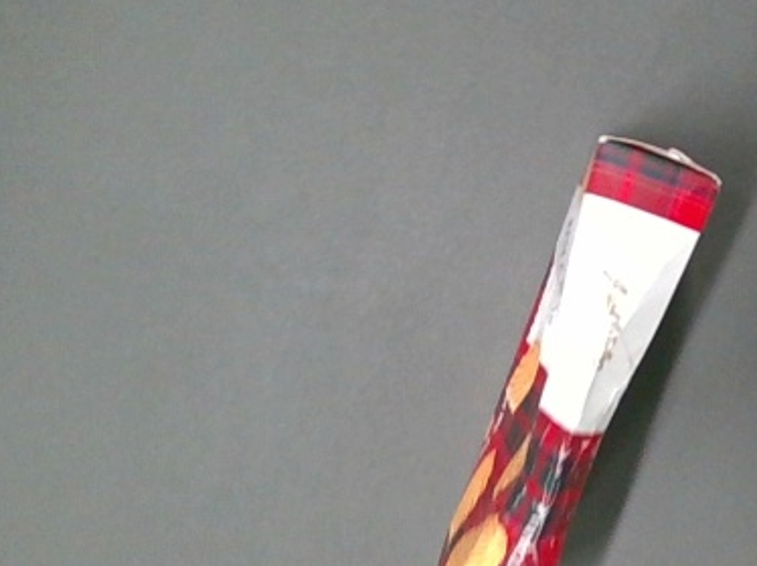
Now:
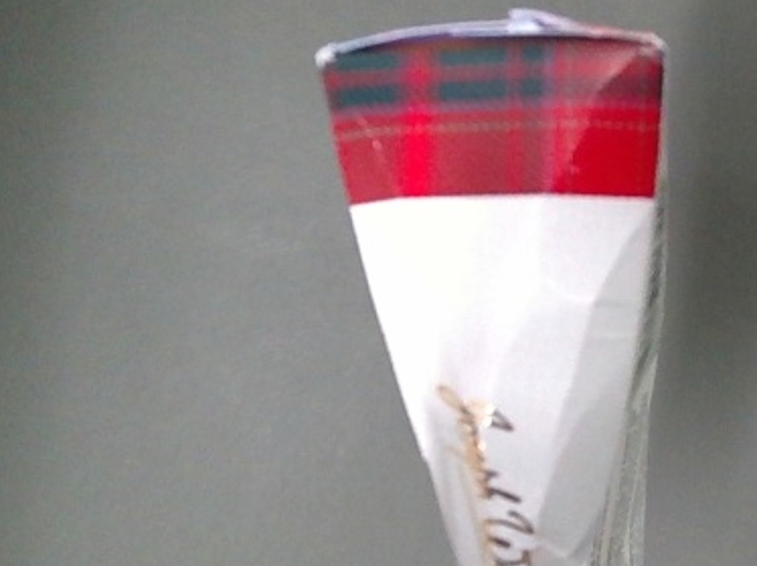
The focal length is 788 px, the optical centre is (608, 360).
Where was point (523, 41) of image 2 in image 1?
moved
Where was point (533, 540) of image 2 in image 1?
moved
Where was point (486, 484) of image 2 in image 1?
moved
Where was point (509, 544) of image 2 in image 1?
moved
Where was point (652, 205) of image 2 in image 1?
moved
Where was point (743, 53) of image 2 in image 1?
out of view
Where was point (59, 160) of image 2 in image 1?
out of view
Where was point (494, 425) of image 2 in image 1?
moved
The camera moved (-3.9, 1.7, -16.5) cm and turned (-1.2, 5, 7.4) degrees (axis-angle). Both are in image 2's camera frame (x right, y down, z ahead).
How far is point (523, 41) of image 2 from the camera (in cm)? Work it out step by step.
Match in image 1: it moved, so can't triangulate
Depth by eye: about 9.4 cm
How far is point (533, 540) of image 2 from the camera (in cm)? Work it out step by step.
Match in image 1: it moved, so can't triangulate
Depth by eye: about 10.8 cm
